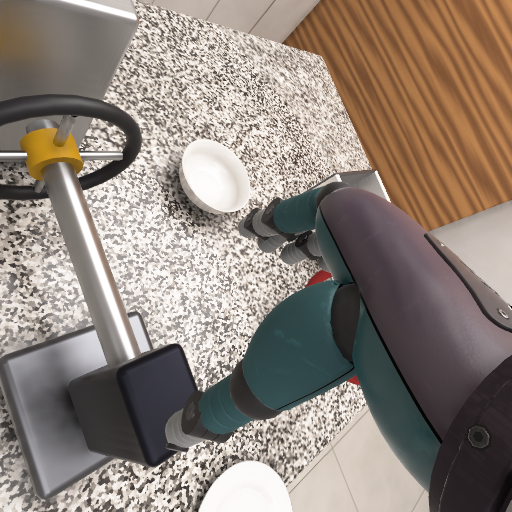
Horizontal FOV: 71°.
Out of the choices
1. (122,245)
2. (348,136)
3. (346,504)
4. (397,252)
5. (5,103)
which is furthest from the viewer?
(346,504)

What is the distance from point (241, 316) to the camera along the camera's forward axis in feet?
1.988

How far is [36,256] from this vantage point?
17.35 inches

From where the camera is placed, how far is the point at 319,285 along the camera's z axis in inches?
4.13

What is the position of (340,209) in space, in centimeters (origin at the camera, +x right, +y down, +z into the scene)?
(2.8, -1.6, 12.1)

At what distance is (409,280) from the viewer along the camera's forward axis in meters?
0.088

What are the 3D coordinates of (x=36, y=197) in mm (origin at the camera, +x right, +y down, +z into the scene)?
(-246, -66, 402)

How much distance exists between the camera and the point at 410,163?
180.9cm

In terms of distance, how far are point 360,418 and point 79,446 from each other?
1.923 m

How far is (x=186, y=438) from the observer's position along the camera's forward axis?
14.8cm

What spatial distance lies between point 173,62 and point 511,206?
1.707 m

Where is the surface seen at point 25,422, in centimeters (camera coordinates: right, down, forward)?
(-22.8, 16.5, 35.5)

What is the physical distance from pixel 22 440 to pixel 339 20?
2.218m

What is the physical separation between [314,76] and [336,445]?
169.0 centimetres

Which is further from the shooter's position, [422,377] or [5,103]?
[5,103]

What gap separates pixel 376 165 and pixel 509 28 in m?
0.748

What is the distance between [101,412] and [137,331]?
0.145 m

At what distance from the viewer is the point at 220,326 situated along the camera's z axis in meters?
0.574

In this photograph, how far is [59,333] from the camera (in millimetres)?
429

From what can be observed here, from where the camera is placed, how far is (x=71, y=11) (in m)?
0.281

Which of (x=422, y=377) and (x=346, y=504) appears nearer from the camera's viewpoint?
(x=422, y=377)

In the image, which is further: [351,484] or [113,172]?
[351,484]

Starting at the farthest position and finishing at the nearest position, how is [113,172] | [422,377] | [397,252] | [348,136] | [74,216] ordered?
[348,136] > [113,172] > [74,216] > [397,252] > [422,377]
